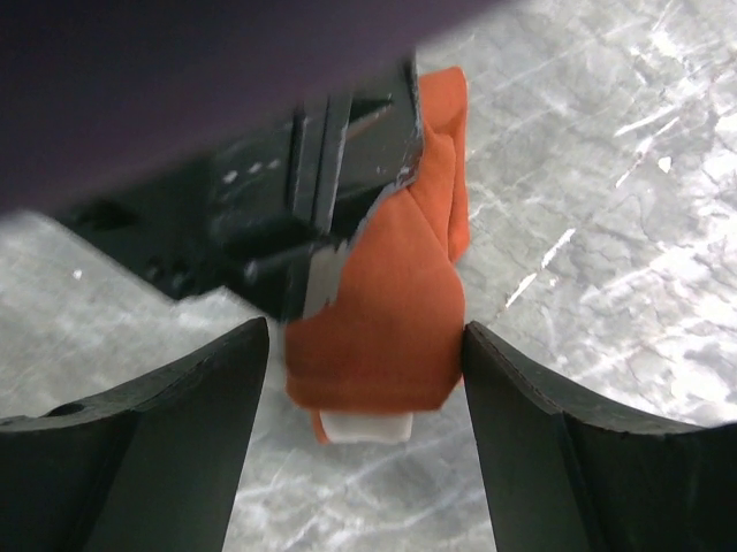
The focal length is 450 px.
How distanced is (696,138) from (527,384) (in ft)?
0.464

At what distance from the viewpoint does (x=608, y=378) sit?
0.180m

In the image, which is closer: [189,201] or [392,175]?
[189,201]

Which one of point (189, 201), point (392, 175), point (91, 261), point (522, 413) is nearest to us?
point (189, 201)

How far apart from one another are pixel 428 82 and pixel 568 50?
57mm

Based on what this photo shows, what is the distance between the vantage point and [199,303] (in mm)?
163

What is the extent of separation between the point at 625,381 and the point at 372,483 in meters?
0.110

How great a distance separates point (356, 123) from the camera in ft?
0.272

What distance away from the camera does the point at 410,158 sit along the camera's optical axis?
126 mm

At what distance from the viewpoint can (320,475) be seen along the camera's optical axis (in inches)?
6.91

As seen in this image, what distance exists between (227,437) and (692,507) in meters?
0.097

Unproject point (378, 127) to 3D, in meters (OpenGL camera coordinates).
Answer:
(0.000, 0.033, -0.101)

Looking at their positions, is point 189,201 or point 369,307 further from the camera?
point 369,307

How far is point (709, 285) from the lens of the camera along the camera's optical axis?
0.179 metres

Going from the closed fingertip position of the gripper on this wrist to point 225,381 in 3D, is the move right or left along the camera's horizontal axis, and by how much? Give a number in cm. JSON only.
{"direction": "left", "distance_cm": 3.1}

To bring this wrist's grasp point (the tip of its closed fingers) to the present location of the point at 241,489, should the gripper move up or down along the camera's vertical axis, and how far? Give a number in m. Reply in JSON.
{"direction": "down", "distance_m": 0.065}

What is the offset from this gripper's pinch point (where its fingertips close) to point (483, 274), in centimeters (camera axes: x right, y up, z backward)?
(4.5, 1.8, -2.1)

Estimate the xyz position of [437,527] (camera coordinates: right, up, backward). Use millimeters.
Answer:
(24, -103, -183)

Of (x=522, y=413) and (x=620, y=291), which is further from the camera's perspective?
(x=620, y=291)

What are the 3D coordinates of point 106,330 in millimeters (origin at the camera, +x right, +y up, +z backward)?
(-97, -20, -161)

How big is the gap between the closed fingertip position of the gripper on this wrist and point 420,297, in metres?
0.025

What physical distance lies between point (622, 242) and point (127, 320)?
0.186m

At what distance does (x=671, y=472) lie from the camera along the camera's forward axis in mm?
46

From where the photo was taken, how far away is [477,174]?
0.539 feet

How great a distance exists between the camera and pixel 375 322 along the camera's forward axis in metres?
0.134

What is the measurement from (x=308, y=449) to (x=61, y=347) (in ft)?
0.317

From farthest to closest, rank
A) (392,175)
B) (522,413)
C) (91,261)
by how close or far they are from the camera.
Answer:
(91,261), (392,175), (522,413)
